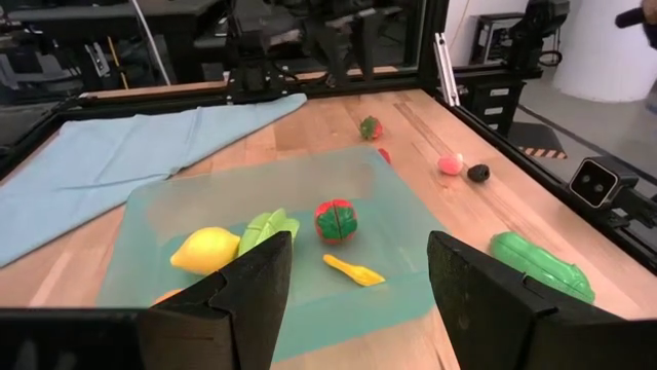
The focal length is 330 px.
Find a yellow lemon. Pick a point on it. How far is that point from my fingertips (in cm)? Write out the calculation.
Where the fingertips would meet: at (362, 246), depth ≈ 11.0 cm
Yellow lemon: at (206, 252), depth ≈ 29.4 cm
Ahead = object depth - fingertip depth = 29.4 - 11.0 = 18.4 cm
Right of the fingertips ≈ -12.1 cm
Down from the fingertips ≈ 3.7 cm
Straight-line distance = sqrt(ahead^2 + right^2 + down^2) = sqrt(18.4^2 + (-12.1)^2 + 3.7^2) = 22.3 cm
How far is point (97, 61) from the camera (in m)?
2.05
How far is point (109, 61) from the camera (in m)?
2.27
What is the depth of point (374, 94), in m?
0.70
